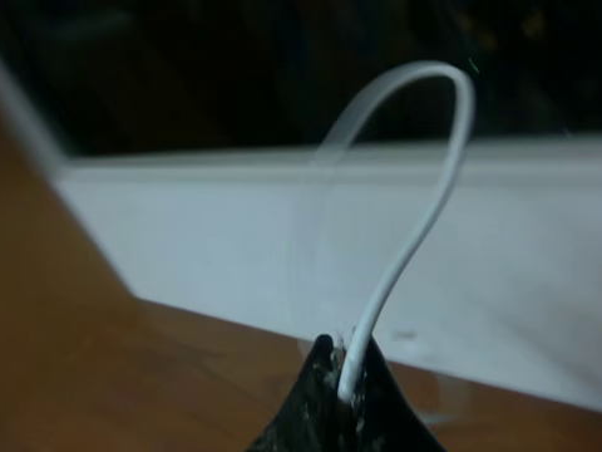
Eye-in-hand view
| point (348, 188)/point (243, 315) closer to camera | point (348, 188) |
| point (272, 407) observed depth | 68cm |
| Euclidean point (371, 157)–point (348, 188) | 5cm |
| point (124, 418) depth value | 77cm |
